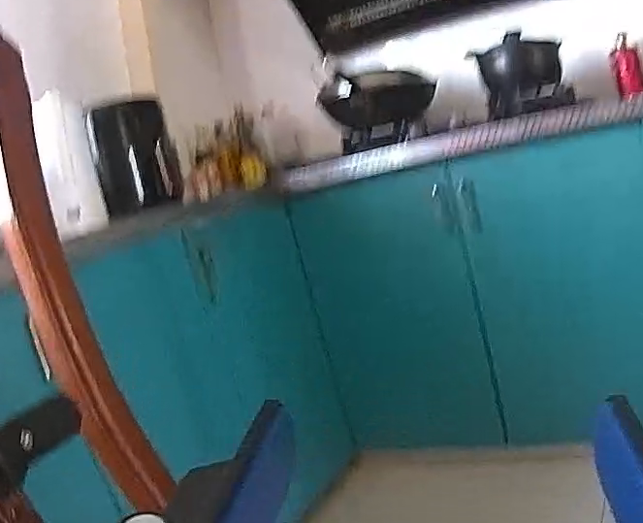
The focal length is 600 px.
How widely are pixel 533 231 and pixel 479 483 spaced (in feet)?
1.971

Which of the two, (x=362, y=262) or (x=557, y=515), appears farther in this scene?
(x=362, y=262)

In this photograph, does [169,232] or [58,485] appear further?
[169,232]

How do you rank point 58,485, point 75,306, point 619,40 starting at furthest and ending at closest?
point 619,40 > point 58,485 > point 75,306

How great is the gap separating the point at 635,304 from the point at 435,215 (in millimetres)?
474

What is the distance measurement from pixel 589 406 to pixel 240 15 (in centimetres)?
171.0

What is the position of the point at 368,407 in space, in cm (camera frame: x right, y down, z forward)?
(11.3, 37.4, 150.7)

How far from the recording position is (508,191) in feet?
3.907

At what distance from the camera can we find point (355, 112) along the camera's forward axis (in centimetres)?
147.6

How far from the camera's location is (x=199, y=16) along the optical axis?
202.7 cm

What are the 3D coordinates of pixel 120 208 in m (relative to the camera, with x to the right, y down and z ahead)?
(-0.473, -0.121, 1.335)

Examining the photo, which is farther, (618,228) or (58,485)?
(618,228)

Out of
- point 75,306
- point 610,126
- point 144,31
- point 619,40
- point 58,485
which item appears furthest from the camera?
point 144,31

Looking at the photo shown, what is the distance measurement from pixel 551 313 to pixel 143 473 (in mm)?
1010

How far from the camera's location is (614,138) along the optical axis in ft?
3.450

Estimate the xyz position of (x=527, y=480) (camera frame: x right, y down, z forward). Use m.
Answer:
(0.452, 0.506, 1.238)

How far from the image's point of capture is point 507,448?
4.415 feet

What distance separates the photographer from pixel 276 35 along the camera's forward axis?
1.952m

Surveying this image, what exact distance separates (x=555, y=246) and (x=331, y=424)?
71.7 centimetres

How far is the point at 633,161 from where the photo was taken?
3.423ft

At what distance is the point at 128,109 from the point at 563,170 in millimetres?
997

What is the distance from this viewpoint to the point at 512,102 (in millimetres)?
1353

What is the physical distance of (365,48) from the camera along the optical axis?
5.820 ft
